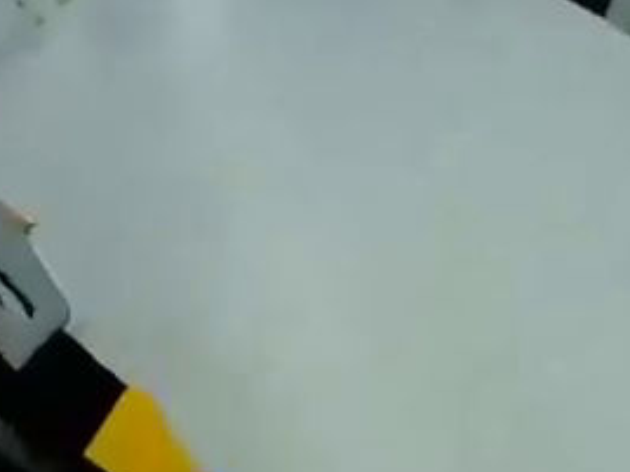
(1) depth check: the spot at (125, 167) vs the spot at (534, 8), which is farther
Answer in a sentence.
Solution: Of the two, the spot at (125, 167) and the spot at (534, 8), the farther is the spot at (534, 8).
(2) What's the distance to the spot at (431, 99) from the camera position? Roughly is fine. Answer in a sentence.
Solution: Measured from the camera, the spot at (431, 99) is 323 mm away.
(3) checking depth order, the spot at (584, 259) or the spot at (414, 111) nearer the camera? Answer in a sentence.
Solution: Depth-wise, of the spot at (584, 259) and the spot at (414, 111), the nearer is the spot at (584, 259).
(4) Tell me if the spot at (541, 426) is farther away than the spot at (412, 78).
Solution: No.
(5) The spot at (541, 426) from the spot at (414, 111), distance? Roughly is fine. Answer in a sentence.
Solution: Measured in 3D, the distance from the spot at (541, 426) to the spot at (414, 111) is 216 mm.
